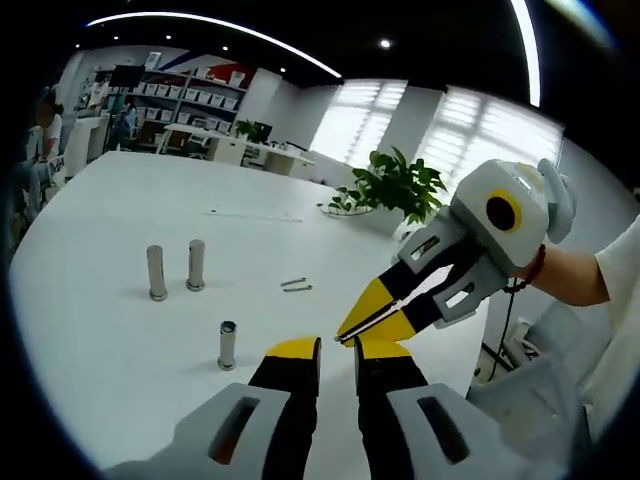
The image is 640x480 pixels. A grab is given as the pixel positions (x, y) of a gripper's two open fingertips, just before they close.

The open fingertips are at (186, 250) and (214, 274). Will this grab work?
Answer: Yes

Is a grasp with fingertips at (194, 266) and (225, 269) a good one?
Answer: No

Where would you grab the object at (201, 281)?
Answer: [[180, 262], [211, 265]]

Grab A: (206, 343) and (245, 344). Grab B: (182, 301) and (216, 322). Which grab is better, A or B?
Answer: A

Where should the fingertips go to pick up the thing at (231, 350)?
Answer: [[196, 332], [259, 358]]

